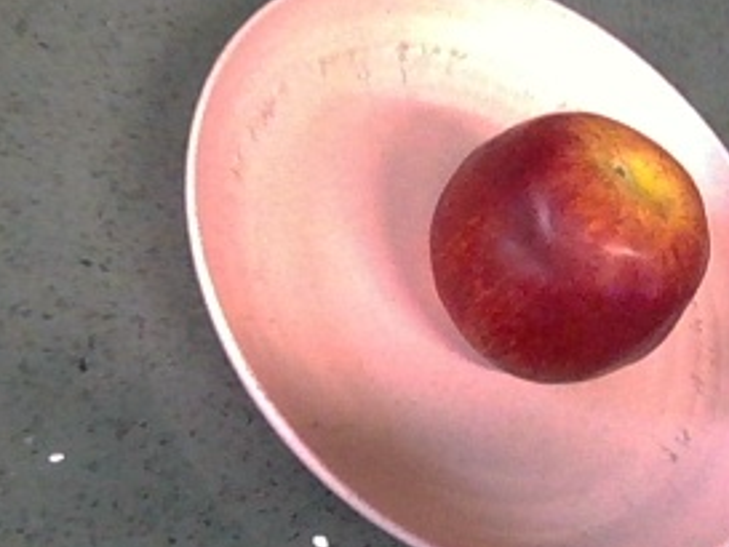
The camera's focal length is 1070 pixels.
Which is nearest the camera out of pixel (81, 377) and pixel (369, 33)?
Pixel (81, 377)
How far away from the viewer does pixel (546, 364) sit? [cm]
32.6 cm
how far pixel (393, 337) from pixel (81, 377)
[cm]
10.2 cm
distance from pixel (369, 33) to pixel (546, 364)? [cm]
14.2 cm
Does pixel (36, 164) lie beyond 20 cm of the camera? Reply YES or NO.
YES
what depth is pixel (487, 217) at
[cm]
32.1 cm
